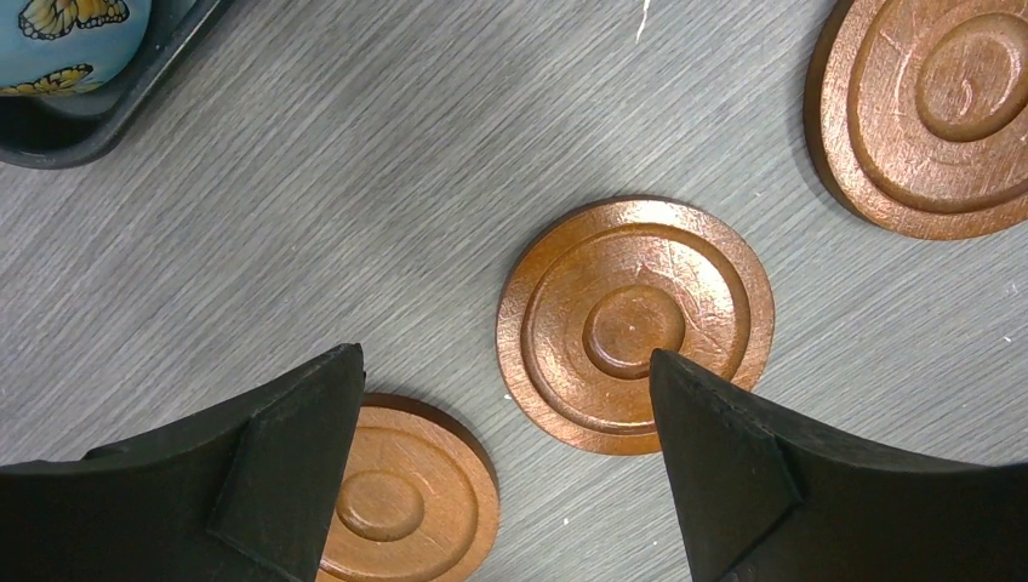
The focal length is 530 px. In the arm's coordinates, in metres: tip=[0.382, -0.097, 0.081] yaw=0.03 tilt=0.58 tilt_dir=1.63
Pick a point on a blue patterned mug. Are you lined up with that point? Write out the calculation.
Blue patterned mug: at (66, 36)
Going straight down, the gripper lands at: (509, 300)
Offset right in the picture: about -0.124 m
Offset up in the picture: about 0.089 m
Picture right, in the arm's axes = (cos(yaw), sin(yaw)) = (cos(0.03), sin(0.03)) = (1.000, 0.030)
Picture up, in the arm's axes = (-sin(yaw), cos(yaw)) = (-0.030, 1.000)
Move = offset right * picture right + offset up * picture up = -0.124 * (1.000, 0.030) + 0.089 * (-0.030, 1.000) = (-0.127, 0.085) m
New position = tip + move = (0.382, -0.097) + (-0.127, 0.085) = (0.255, -0.012) m
Length of the move = sqrt((-0.127)^2 + 0.085^2) = 0.153 m
Lined up (within 0.02 m)? 0.153 >= 0.02, so no
